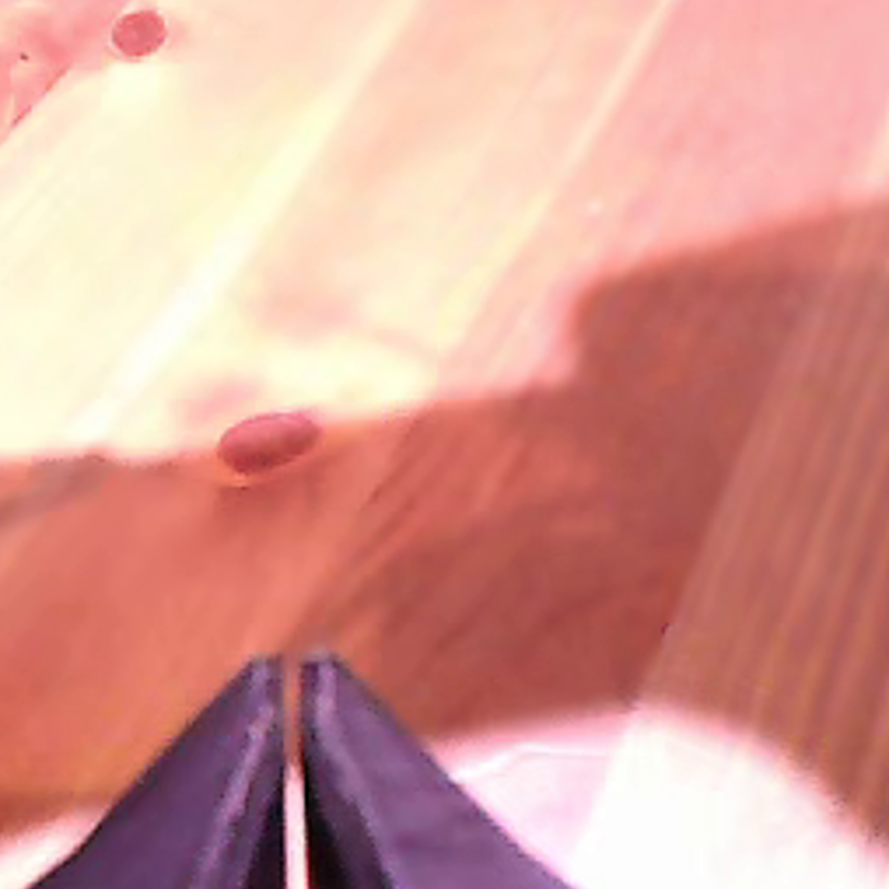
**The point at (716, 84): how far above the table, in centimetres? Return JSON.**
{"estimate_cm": 0.0}

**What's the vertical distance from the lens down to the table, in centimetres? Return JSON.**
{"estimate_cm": 19.4}

